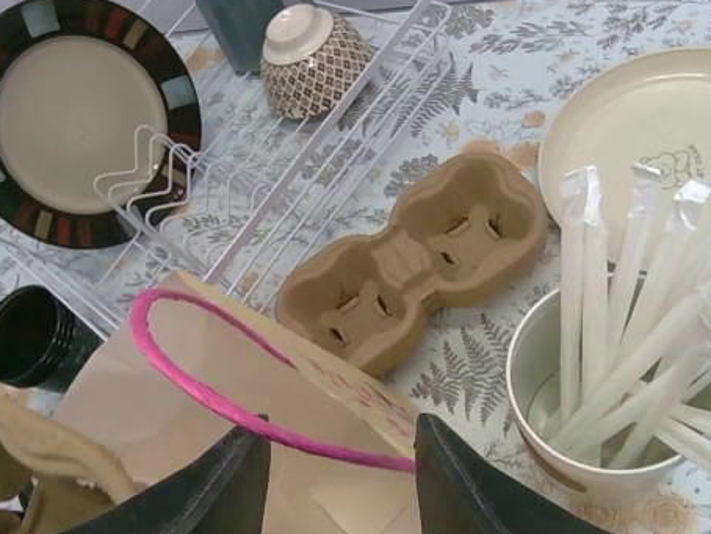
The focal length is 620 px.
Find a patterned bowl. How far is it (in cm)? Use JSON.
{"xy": [317, 54], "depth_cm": 56.5}
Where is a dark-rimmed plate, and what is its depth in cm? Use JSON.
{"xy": [58, 79], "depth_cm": 53.5}
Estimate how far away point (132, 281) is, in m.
0.64
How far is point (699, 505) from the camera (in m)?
0.40
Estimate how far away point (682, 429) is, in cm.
28.3
